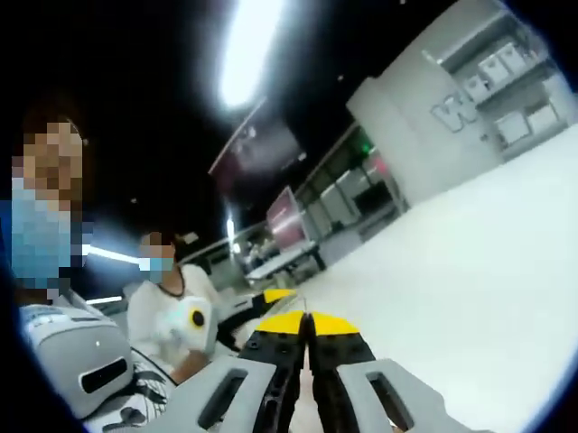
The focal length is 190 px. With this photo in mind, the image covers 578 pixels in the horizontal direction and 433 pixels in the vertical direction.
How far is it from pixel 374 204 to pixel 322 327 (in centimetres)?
342.6

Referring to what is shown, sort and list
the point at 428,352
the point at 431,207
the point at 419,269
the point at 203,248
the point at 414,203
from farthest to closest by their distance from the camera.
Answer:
the point at 203,248 → the point at 414,203 → the point at 431,207 → the point at 419,269 → the point at 428,352

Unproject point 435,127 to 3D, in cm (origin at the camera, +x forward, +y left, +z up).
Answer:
(192.3, -186.3, 134.8)

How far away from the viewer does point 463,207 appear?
0.481 metres

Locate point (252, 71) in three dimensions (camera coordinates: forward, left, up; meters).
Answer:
(1.424, 0.491, 1.538)

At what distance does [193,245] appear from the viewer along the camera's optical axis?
4.169m

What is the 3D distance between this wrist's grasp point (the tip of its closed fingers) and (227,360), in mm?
84

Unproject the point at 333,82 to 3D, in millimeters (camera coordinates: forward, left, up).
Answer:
(2323, -495, 2185)

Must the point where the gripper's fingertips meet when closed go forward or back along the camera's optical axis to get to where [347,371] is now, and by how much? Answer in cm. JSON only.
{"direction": "back", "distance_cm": 7.8}

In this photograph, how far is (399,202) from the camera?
8.684ft

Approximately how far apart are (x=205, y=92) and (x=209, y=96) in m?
0.086

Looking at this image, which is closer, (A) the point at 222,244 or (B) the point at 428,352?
(B) the point at 428,352

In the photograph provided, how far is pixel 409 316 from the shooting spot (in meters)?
0.215

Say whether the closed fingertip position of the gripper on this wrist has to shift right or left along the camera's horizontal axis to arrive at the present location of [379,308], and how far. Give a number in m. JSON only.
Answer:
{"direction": "right", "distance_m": 0.121}

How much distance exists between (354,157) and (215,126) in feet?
9.007

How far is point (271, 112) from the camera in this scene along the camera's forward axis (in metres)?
0.699

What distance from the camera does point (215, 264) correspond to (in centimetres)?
421.6

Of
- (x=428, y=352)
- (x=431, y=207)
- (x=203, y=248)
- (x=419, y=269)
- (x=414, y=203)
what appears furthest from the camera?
(x=203, y=248)

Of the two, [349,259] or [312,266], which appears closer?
[349,259]

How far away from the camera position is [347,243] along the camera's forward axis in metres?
2.502

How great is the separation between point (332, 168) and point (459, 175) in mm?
2814

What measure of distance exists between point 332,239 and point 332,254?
0.887 feet

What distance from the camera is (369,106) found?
248.4 cm

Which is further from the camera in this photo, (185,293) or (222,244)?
(222,244)

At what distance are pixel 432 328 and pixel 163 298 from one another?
2.690ft

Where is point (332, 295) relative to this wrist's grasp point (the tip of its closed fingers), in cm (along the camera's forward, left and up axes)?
(34.3, -7.0, -12.9)

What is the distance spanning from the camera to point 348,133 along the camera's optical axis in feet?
11.661
